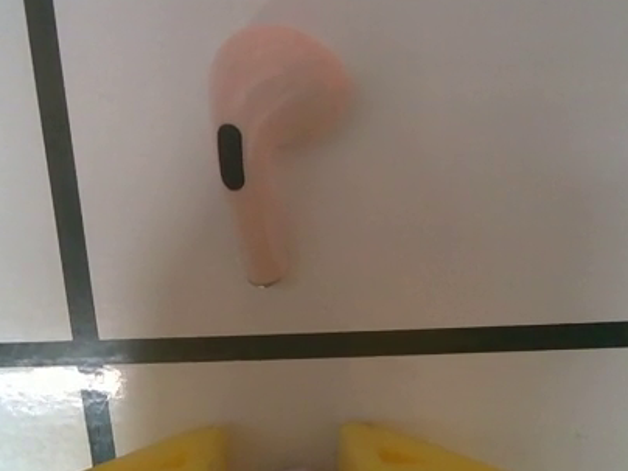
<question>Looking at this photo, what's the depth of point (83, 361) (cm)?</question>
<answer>8.9 cm</answer>
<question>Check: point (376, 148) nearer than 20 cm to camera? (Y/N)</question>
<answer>Y</answer>
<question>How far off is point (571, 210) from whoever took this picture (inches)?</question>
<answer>3.3 in</answer>
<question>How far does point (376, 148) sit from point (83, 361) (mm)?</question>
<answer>53 mm</answer>
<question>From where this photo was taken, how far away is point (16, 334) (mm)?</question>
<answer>88 mm</answer>
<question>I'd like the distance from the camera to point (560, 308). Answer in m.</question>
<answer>0.088 m</answer>
